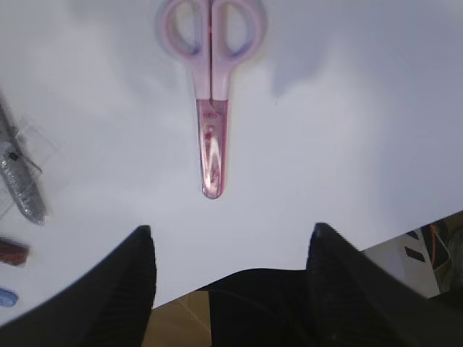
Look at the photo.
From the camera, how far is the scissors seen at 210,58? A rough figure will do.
8 inches.
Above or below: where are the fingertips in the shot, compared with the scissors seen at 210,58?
Below.
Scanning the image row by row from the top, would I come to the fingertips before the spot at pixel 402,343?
Yes.
